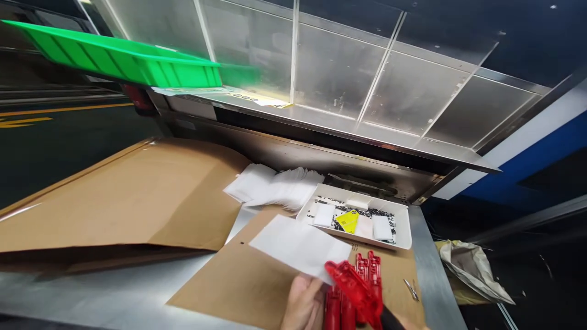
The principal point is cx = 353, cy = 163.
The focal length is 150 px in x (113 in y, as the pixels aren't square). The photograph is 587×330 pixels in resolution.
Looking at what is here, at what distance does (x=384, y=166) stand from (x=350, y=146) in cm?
18.3

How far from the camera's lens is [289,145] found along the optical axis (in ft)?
1.987

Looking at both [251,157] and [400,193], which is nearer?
[251,157]

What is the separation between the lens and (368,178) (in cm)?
65.6

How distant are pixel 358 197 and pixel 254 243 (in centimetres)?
38.6

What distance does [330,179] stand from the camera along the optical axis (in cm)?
67.8

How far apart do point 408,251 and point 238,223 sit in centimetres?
57.7

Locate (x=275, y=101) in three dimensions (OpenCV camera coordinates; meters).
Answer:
(-0.219, -0.233, 0.421)

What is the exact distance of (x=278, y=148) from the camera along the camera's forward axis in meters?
0.621

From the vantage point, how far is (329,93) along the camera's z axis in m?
0.428

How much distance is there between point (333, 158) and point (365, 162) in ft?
0.448

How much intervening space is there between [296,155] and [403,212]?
536 millimetres

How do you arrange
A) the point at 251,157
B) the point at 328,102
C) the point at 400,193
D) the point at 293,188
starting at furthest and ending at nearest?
the point at 400,193 > the point at 251,157 > the point at 293,188 > the point at 328,102

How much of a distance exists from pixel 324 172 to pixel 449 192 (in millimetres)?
595

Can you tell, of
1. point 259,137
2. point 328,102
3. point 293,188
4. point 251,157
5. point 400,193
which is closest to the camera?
point 328,102

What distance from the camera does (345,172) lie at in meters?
0.653

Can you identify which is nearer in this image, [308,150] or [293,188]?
[293,188]

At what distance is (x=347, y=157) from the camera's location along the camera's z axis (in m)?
0.621

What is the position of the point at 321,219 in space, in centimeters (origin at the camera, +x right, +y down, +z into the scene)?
(-11.1, 26.0, 52.6)

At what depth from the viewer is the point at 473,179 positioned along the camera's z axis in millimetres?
637

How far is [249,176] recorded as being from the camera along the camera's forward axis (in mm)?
593

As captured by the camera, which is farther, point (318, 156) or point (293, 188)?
point (318, 156)

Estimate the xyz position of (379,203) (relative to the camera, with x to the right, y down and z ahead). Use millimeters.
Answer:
(105, 213, 608)
